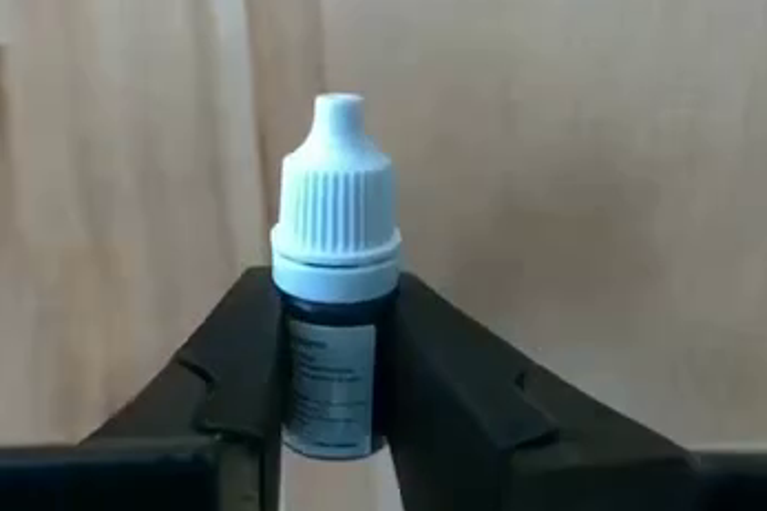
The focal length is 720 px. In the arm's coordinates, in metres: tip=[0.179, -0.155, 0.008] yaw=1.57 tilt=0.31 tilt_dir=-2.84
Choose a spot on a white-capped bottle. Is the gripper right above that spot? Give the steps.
White-capped bottle: at (337, 279)
Going straight down, the gripper lands at: (347, 312)
Offset right in the image ≈ -0.001 m
Offset up in the image ≈ 0.009 m
Image right, in the arm's axes = (cos(yaw), sin(yaw)) = (cos(1.57), sin(1.57)) = (0.001, 1.000)
Image up, in the arm's axes = (-sin(yaw), cos(yaw)) = (-1.000, 0.001)
Move = offset right × image right + offset up × image up = -0.001 × (0.001, 1.000) + 0.009 × (-1.000, 0.001) = (-0.009, -0.001) m
Goal = tip + move = (0.179, -0.155) + (-0.009, -0.001) = (0.170, -0.156) m
Distance to move = √((-0.009)² + (-0.001)²) = 0.009 m
Lined up (within 0.02 m)? 0.009 < 0.02, so yes
